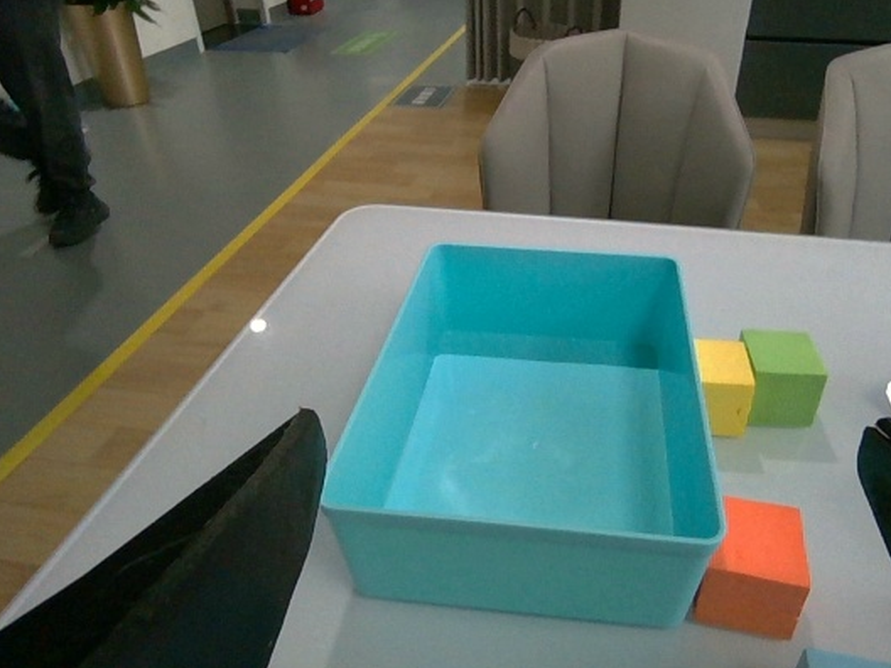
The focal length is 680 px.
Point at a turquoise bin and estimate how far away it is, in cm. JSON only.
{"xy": [520, 468], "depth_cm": 54.4}
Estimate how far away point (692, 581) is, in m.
0.390
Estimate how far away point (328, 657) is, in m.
0.414
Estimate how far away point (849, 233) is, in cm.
101.3
